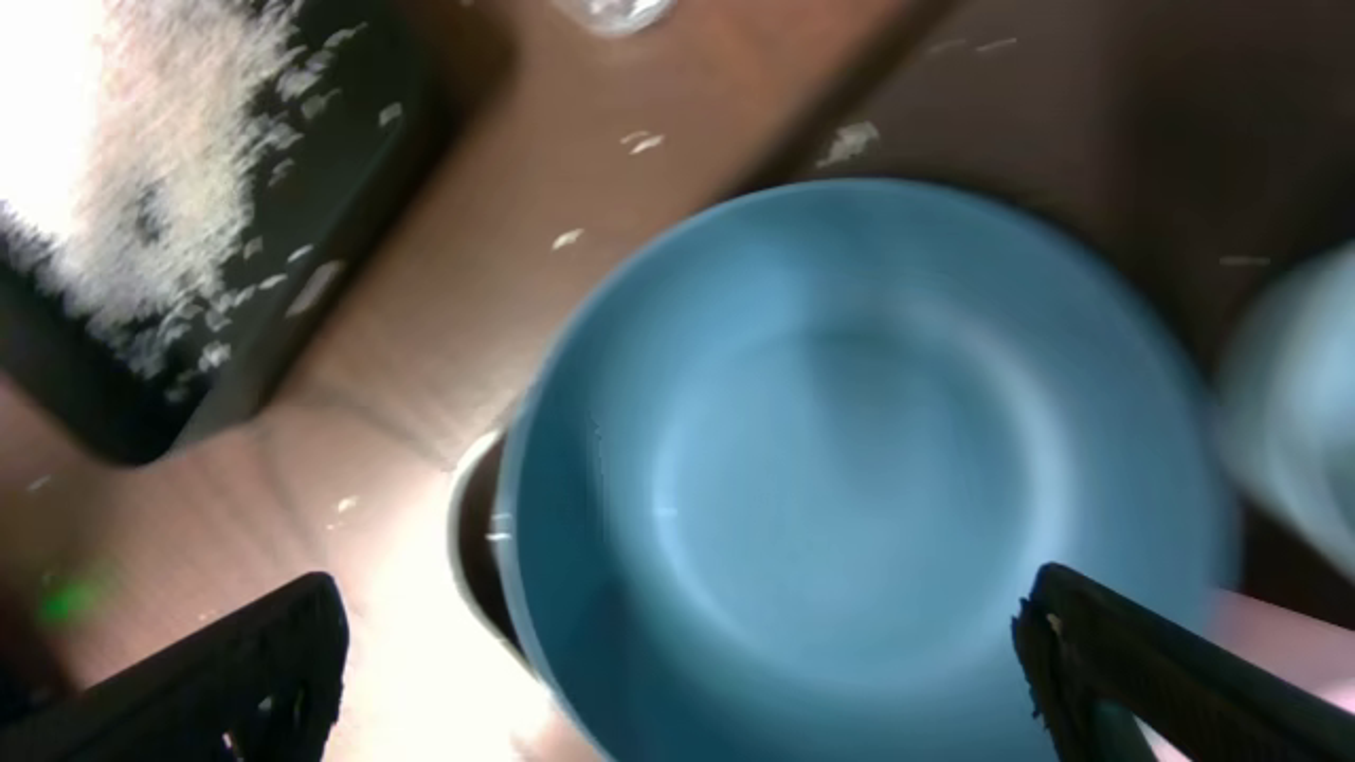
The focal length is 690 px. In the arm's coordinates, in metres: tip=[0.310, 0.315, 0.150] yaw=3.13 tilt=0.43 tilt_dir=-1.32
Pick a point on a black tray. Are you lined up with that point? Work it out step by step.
Black tray: pixel (92, 394)
Going straight down, the gripper lands at: (723, 469)
Offset right in the picture: about -0.242 m
Offset up in the picture: about 0.024 m
Picture right, in the arm's axes = (cos(yaw), sin(yaw)) = (cos(3.13), sin(3.13)) = (-1.000, 0.012)
Picture up, in the arm's axes = (-sin(yaw), cos(yaw)) = (-0.012, -1.000)
Move = offset right * picture right + offset up * picture up = -0.242 * (-1.000, 0.012) + 0.024 * (-0.012, -1.000) = (0.242, -0.027) m
New position = tip + move = (0.310, 0.315) + (0.242, -0.027) = (0.552, 0.288) m
Distance to move = sqrt(0.242^2 + (-0.027)^2) = 0.244 m
Lined up (within 0.02 m)? 0.244 >= 0.02, so no
